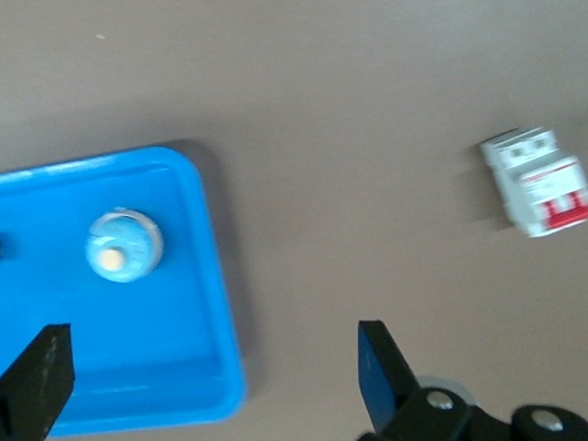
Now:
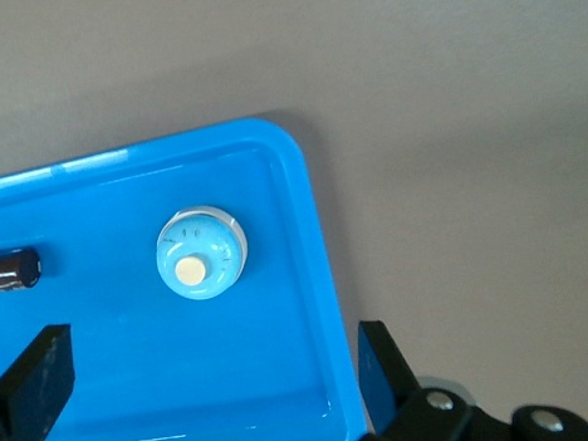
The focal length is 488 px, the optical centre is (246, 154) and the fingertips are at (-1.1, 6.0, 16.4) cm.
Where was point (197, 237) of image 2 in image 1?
[118, 235]
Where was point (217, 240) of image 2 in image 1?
[134, 238]
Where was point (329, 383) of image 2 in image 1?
[218, 352]
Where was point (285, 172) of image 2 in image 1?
[185, 188]
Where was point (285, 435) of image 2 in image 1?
[185, 392]
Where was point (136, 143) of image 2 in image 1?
[76, 159]
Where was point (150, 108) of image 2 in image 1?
[89, 131]
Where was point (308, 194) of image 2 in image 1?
[202, 205]
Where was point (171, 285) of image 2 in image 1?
[96, 270]
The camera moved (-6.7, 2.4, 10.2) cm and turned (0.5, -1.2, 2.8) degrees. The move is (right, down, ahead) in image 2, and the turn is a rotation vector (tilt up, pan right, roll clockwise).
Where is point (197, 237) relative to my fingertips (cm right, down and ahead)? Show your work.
Match in image 1: (118, 235)
Lens distortion: small
Corrected for the turn = (118, 235) rotated by (-0.5, 1.2, -2.8) degrees = (133, 245)
Parallax in x = 133 − 197 = -64 px
Pixels from centre = 133 − 246 = -113 px
Depth = (focal length × move right − pixels from centre × move ahead) / parallax = (488 × (-6.7) − (-113) × 10.2) / (-64) = (-3269.6 − (-1152.6)) / (-64) = -2117 / (-64) = 33.1 cm
Right of the camera = (x − centre x) × depth / focal length = (197 − 246) × 33.1 / 488 = -3.3 cm
Down from the camera = (y − centre y) × depth / focal length = (237 − 154) × 33.1 / 488 = 5.6 cm
Offset = (right, down, depth) − fingertips = (-3.3, 5.6, 33.1) − (-1.1, 6.0, 16.4) = (-2.2, -0.4, 16.7) cm
Between the fingers? no
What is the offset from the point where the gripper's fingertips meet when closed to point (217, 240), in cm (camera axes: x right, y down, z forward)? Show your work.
Match in image 1: (134, 238)
Lens distortion: small
Corrected for the turn = (134, 238) rotated by (-0.5, 1.2, -2.8) degrees = (149, 247)
Parallax in x = 149 − 217 = -68 px
Pixels from centre = 149 − 246 = -97 px
Depth = (focal length × move right − pixels from centre × move ahead) / parallax = (488 × (-6.7) − (-97) × 10.2) / (-68) = (-3269.6 − (-989.4)) / (-68) = -2280.2 / (-68) = 33.5 cm
Right of the camera = (x − centre x) × depth / focal length = (217 − 246) × 33.5 / 488 = -2.0 cm
Down from the camera = (y − centre y) × depth / focal length = (240 − 154) × 33.5 / 488 = 5.9 cm
Offset = (right, down, depth) − fingertips = (-2.0, 5.9, 33.5) − (-1.1, 6.0, 16.4) = (-0.9, -0.1, 17.1) cm
Between the fingers? no
